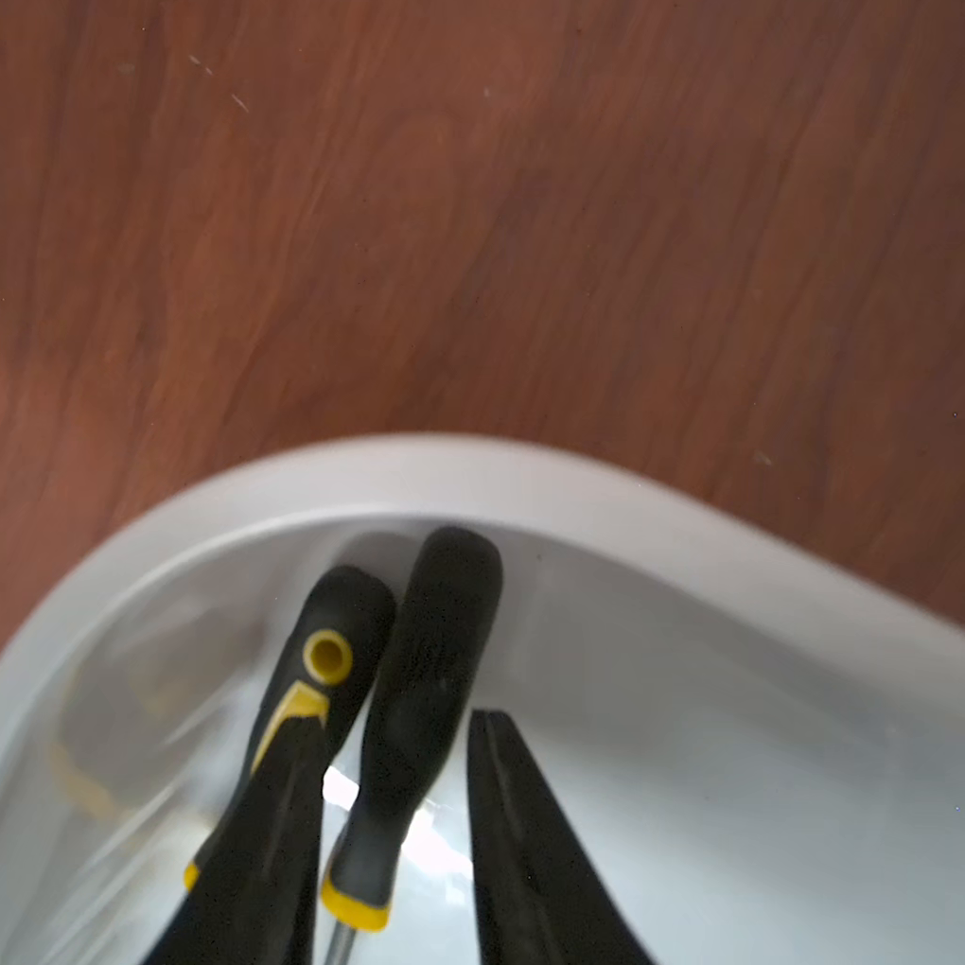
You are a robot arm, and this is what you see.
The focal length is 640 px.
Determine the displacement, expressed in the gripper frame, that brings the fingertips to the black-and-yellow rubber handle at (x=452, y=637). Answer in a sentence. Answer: Seen from the gripper's frame, the fingertips reach the black-and-yellow rubber handle at (x=452, y=637) by moving 0.006 m to the right, 0.015 m up and 0.008 m forward.
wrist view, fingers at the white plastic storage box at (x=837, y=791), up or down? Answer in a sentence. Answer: For the jaws to point directly at the white plastic storage box, the camera frame direction is down.
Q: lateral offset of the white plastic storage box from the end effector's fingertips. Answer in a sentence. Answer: With respect to the gripper tips, the lateral displacement of the white plastic storage box is 0.069 m to the right.
